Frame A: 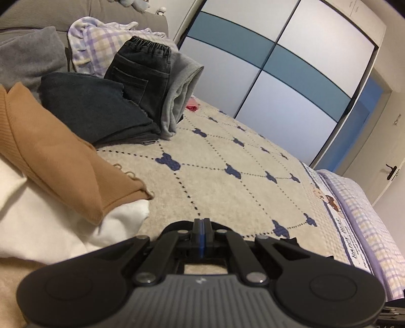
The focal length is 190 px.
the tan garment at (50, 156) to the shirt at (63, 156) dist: 1.4 centimeters.
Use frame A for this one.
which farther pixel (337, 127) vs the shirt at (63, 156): Pixel (337, 127).
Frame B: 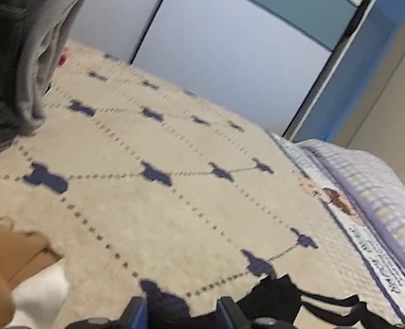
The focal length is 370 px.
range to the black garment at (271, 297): 43.0 centimeters.
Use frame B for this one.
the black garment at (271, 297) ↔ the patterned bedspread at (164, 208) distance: 19.3 centimeters.
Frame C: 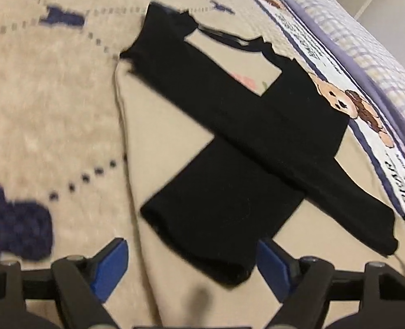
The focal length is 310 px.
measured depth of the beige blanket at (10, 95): 21.5 centimeters.
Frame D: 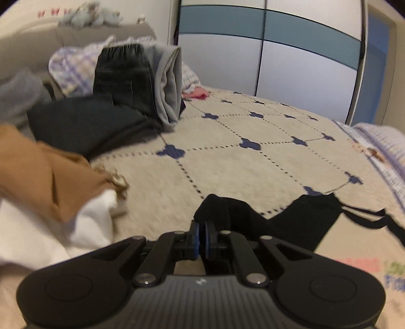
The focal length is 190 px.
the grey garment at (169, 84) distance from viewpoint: 45.2 centimeters.
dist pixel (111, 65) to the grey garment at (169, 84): 17.0 centimeters.
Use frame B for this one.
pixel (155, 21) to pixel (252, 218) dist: 125.0 centimeters.
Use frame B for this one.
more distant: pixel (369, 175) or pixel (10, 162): Pixel (369, 175).
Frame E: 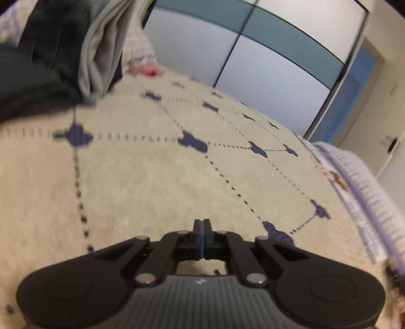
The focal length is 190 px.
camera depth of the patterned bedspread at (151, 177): 22.0 centimeters.
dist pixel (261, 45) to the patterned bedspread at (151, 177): 141.9 centimeters.
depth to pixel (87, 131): 23.6 centimeters.
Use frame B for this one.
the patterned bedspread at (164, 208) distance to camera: 52.1 centimeters.
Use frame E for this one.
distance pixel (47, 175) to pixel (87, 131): 11.1 centimeters.
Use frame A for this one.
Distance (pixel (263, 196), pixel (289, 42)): 151.2 centimeters.
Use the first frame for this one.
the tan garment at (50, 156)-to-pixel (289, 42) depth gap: 106.5 centimeters.
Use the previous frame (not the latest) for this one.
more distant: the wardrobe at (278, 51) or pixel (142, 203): The wardrobe at (278, 51).
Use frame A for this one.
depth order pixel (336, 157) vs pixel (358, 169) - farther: Pixel (336, 157).
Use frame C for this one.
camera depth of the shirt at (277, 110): 38.2 centimeters.
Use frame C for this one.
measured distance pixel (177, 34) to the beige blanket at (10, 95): 23.1 centimeters.
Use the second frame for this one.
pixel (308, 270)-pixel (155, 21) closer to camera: Pixel (308, 270).
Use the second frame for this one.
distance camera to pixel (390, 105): 241.3 centimeters.
